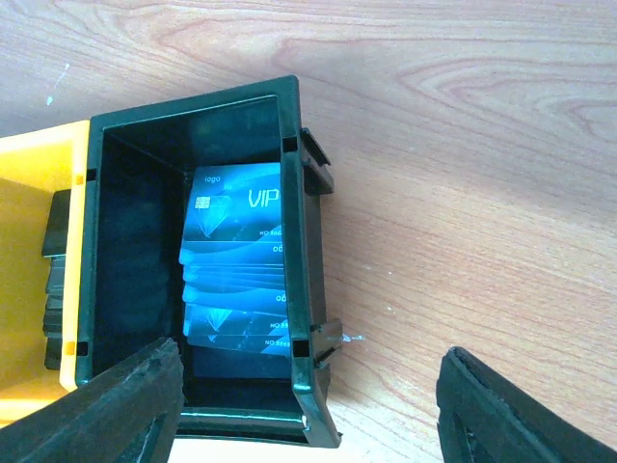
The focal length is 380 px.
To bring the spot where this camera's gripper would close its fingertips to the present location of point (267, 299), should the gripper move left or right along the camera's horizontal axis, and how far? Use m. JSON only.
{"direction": "left", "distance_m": 0.026}

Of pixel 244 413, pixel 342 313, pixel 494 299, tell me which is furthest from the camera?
pixel 342 313

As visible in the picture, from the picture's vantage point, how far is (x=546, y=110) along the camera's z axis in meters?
0.215

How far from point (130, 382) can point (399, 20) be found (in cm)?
26.3

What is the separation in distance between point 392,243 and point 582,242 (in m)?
0.100

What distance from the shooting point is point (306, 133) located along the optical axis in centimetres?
17.6

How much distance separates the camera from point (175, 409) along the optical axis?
90 mm

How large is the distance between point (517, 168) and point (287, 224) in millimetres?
144

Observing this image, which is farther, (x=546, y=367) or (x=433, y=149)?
(x=433, y=149)

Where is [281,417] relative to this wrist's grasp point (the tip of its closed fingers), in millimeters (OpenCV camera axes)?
(-14, 56, 81)

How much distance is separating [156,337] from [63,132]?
0.129m

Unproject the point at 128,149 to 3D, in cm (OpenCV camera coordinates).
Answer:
(-10.4, -4.7, 21.7)

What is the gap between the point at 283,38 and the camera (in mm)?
272

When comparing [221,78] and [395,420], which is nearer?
[395,420]

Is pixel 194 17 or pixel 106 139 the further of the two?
pixel 194 17

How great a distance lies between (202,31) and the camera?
29.3cm

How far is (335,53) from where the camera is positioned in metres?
0.259

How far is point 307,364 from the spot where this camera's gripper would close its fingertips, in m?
0.059

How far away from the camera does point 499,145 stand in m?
0.220

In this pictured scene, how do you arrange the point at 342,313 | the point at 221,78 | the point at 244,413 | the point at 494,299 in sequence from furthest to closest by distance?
1. the point at 221,78
2. the point at 342,313
3. the point at 494,299
4. the point at 244,413

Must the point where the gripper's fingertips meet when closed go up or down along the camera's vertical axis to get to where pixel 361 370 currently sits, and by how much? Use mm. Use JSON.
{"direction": "down", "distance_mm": 51}

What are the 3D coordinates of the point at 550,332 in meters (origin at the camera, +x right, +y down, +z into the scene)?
(0.129, 0.055, 0.198)

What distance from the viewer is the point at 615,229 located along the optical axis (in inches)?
7.77

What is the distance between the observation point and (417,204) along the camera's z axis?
0.748 feet

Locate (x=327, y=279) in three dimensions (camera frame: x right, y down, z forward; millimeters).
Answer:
(12, 31, 236)

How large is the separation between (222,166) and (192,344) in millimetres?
119

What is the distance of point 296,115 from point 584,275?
0.172m
